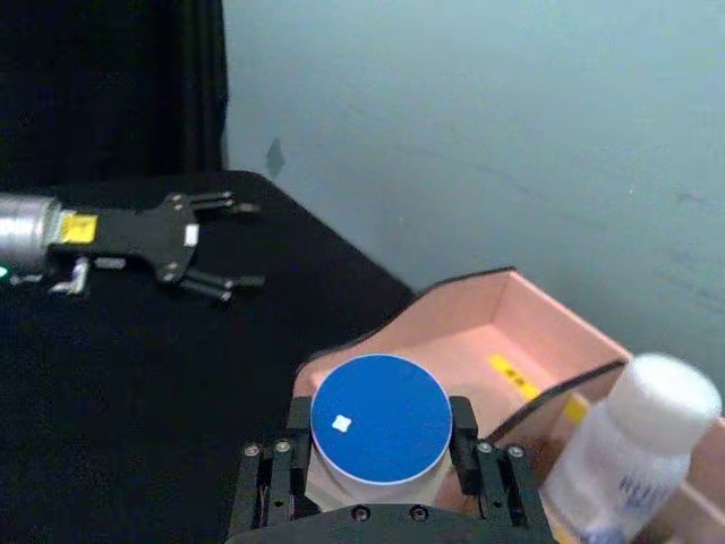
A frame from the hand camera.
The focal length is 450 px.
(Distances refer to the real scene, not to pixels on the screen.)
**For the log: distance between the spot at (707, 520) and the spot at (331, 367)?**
21.8 cm

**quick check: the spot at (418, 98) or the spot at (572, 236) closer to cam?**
the spot at (572, 236)

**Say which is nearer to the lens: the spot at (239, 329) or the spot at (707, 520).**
the spot at (707, 520)

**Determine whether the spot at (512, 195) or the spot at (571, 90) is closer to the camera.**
the spot at (571, 90)

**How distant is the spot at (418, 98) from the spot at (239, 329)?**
32.1 cm

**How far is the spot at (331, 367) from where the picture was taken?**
31.5 cm

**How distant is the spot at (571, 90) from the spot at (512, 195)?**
10.4 cm

